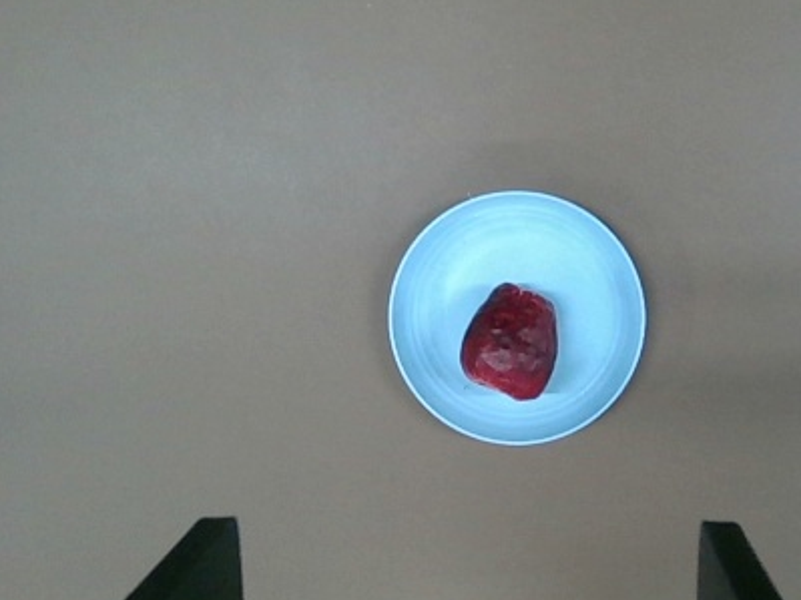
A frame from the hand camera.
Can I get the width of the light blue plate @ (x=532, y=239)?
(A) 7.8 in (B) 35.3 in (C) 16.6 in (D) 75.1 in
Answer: A
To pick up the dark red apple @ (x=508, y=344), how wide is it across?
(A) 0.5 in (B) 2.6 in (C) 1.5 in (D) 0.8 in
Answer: B
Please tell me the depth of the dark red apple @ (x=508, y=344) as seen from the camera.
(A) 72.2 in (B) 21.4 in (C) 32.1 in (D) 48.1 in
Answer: B
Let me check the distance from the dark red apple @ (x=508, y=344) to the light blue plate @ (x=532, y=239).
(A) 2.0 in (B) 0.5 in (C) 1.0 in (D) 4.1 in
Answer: D
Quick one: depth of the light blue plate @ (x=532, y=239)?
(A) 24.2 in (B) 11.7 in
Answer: A
